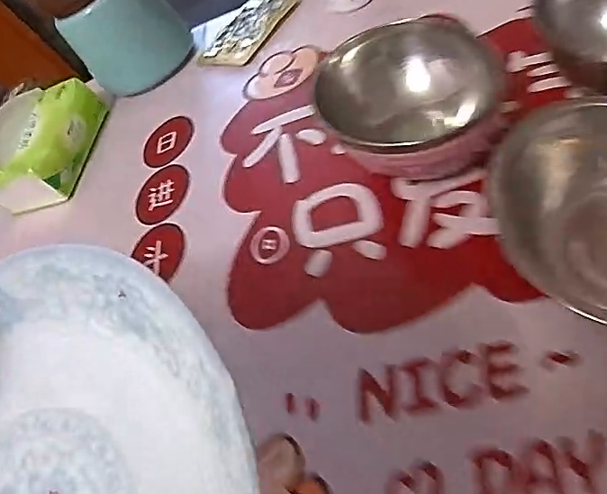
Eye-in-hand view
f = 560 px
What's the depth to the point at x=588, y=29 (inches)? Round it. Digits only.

14

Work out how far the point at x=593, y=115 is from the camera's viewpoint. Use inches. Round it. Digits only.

11

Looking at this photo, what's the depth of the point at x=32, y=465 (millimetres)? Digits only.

155

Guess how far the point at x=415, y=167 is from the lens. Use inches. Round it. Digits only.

13

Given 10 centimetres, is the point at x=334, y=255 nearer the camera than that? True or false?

False

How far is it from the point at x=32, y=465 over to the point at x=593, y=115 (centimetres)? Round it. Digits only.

33

